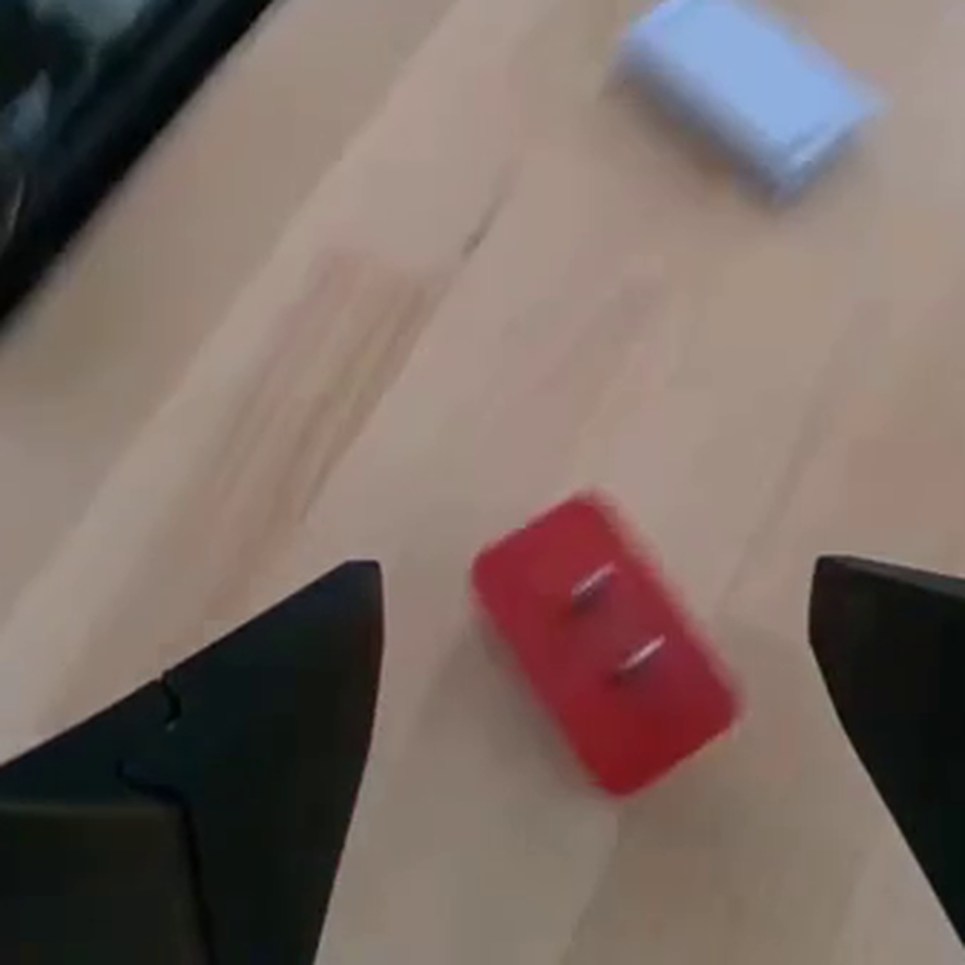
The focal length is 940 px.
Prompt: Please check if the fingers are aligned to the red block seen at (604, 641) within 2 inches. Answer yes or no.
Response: Yes.

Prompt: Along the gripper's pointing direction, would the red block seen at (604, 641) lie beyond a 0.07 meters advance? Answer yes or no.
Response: No.

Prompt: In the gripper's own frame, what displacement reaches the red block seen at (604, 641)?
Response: 0.1 inches right / 1.1 inches down / 1.4 inches forward.

